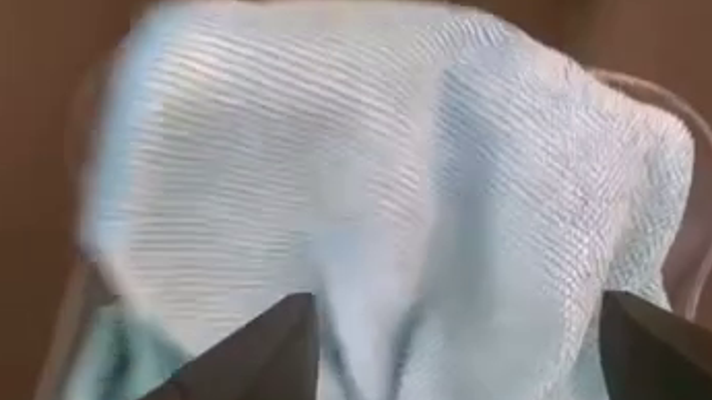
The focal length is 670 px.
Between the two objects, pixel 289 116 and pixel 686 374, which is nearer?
pixel 686 374

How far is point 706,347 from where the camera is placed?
0.08 meters

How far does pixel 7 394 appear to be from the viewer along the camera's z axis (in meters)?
0.25

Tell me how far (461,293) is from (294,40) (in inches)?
2.77

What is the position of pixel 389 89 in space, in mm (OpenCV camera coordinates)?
(8, -25, 155)

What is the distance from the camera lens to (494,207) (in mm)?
152

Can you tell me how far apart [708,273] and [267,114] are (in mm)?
202

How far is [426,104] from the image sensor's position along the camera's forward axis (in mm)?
157

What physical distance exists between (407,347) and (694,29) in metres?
0.23

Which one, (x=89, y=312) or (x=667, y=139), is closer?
(x=667, y=139)

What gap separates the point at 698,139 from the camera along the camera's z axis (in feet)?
0.92

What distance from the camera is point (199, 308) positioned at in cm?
16.1

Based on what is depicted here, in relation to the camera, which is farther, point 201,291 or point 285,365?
point 201,291

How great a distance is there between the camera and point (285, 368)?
0.08m

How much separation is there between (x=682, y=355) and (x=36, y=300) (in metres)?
0.25

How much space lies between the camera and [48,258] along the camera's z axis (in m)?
0.27

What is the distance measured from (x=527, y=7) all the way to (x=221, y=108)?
197 mm

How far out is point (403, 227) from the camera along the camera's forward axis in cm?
15.9

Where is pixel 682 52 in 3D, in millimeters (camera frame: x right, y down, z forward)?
(148, -67, 294)

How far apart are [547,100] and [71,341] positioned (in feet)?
0.66

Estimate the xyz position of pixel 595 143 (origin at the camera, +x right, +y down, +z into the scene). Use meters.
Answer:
(0.056, -0.013, 0.153)

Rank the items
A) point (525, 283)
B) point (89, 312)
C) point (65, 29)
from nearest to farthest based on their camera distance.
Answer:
point (525, 283) < point (89, 312) < point (65, 29)

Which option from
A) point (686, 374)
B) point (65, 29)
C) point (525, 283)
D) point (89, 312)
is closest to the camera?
point (686, 374)
